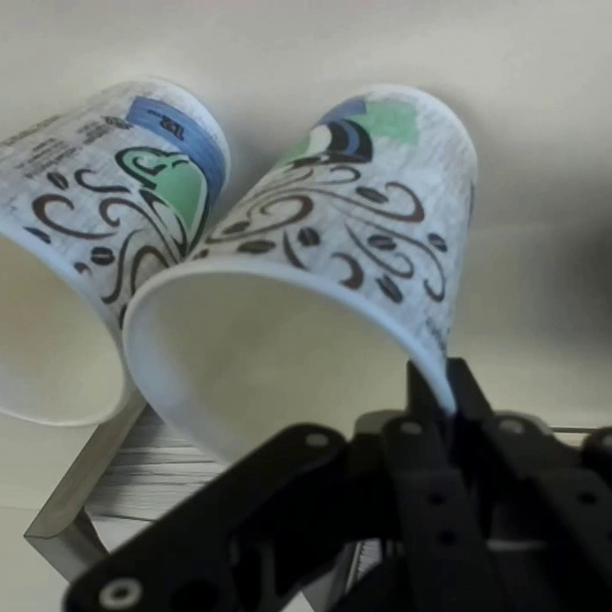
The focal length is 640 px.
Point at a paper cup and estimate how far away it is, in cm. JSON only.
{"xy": [34, 237], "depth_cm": 16.2}
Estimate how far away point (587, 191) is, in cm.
23.2
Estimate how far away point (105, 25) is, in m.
0.240
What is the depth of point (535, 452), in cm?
11.8
